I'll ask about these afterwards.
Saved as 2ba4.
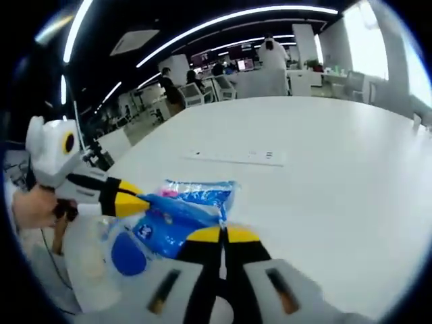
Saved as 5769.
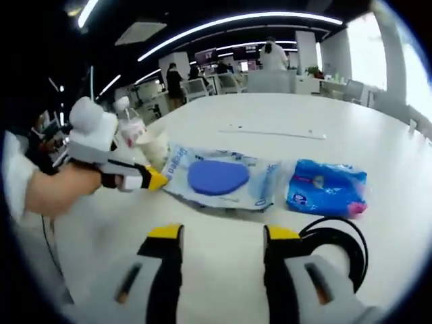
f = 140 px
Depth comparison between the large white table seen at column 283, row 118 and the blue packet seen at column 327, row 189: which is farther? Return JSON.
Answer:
{"result": "large white table"}
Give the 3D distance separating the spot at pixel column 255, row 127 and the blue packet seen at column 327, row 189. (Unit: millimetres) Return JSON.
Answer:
{"result_mm": 262}
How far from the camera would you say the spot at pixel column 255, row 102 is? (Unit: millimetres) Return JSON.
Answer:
{"result_mm": 617}
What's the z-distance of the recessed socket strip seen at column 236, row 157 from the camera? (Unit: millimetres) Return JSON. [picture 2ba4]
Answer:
{"result_mm": 346}
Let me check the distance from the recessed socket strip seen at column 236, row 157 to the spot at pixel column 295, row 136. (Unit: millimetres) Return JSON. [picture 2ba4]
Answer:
{"result_mm": 181}
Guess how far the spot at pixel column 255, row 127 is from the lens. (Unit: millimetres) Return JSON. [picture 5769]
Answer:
{"result_mm": 372}
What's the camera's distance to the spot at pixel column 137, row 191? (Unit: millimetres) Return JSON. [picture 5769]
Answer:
{"result_mm": 246}
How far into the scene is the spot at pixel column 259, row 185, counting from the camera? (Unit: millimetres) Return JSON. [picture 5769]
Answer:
{"result_mm": 197}
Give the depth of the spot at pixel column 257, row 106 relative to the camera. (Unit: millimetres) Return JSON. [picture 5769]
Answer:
{"result_mm": 553}
